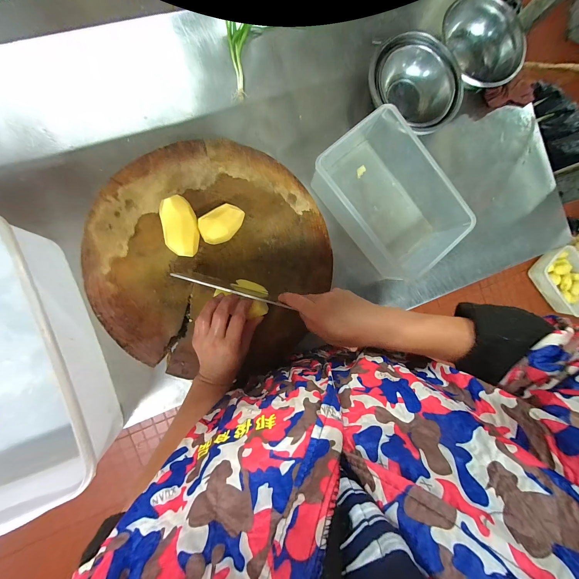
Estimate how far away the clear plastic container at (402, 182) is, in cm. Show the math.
Opposite edges: (342, 135), (440, 260)
Real size ≈ 33.1 cm
Size in the image = sqrt((440 - 342)^2 + (260 - 135)^2) = 159 px
Focal length ≈ 250 px
Distance from the camera = focal length * real size / size in the image = 250 * 33.1 / 159 = 52.0 cm
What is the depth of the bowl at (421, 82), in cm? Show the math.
Opposite edges: (417, 30), (417, 134)
Real size ≈ 22.7 cm
Size in the image = 134 - 30 = 104 px
Distance from the camera = focal length * real size / size in the image = 250 * 22.7 / 104 = 54.6 cm
